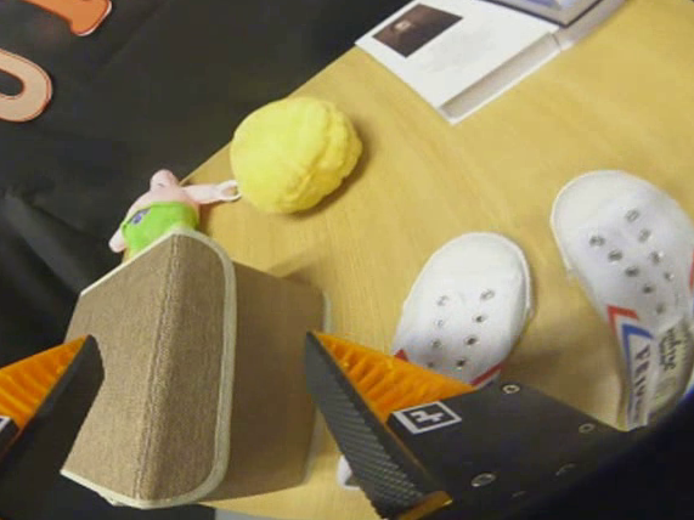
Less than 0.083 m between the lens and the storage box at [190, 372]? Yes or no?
no
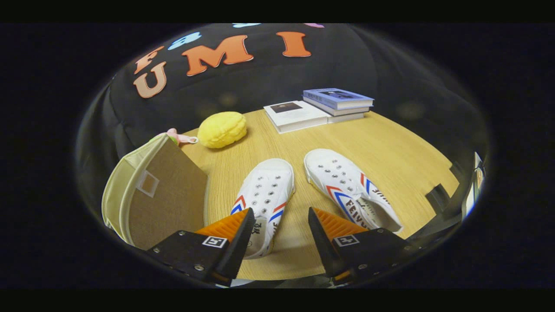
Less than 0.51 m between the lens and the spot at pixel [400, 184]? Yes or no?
yes
